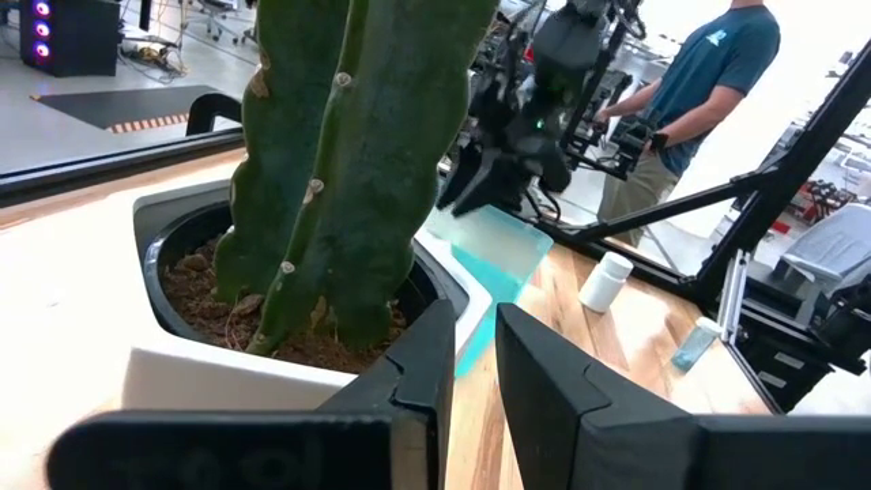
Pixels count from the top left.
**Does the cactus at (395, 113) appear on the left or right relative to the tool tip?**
left

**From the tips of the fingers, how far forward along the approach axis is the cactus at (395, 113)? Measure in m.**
approx. 0.044 metres

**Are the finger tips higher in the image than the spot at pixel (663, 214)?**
no

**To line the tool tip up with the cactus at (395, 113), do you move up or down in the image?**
up

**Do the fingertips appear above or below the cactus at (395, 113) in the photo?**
below

